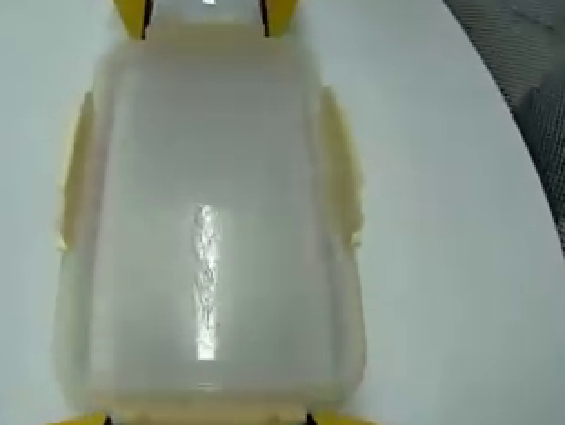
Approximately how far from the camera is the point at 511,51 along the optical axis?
0.25 metres

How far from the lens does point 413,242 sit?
0.16 metres

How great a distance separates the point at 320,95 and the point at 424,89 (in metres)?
0.07

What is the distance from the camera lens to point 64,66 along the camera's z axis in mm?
179

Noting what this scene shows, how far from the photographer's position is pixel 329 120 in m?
0.18

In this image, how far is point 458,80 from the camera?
0.22 metres

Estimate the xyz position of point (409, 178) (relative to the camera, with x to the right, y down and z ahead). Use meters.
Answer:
(0.060, -0.016, 0.174)

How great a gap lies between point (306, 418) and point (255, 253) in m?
0.07

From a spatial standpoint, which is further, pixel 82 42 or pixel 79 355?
pixel 82 42

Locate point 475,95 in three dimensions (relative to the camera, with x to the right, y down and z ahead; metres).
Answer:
(0.122, -0.074, 0.212)

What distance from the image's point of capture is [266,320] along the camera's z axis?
136 mm

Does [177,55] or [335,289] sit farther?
[177,55]

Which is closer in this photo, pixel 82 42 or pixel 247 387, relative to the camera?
pixel 247 387

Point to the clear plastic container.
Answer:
[209, 235]

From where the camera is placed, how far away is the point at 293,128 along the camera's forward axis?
0.18 metres

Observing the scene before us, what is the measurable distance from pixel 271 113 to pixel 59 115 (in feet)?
0.34

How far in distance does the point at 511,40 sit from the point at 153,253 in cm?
30.3

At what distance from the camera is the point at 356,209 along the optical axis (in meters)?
0.16
